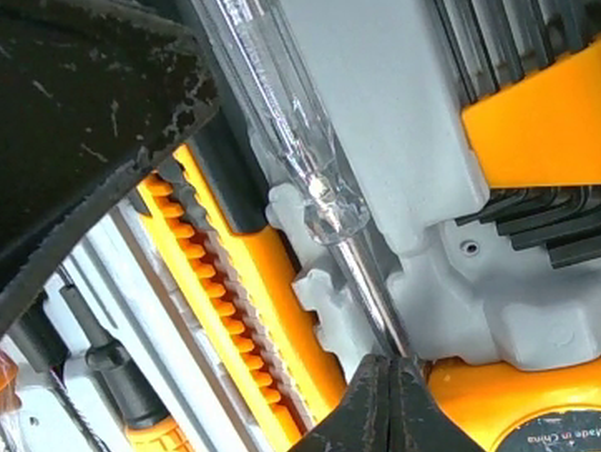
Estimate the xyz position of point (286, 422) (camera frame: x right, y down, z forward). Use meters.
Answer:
(-0.003, 0.048, 0.157)

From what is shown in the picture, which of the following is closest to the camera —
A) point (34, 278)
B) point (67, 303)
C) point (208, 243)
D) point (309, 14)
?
point (34, 278)

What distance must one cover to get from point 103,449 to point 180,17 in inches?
4.78

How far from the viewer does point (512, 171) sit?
0.12m

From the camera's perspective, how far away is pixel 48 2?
0.08 metres

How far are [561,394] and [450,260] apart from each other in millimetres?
36

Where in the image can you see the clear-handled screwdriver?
(258,70)

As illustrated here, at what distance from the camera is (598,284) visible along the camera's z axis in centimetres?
12.2

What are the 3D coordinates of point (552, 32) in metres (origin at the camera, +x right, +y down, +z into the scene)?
(0.043, -0.033, 0.109)

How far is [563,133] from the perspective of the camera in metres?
0.11

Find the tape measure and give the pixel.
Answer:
[593, 419]

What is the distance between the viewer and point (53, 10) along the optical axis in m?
0.08

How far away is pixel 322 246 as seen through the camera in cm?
14.0

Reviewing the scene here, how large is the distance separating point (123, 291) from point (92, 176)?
0.252 ft

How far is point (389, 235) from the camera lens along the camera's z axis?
132mm

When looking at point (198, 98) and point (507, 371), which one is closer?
point (198, 98)

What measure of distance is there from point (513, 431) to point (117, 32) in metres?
0.10

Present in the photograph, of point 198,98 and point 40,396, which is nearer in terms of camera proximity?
point 198,98

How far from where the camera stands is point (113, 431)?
184 mm
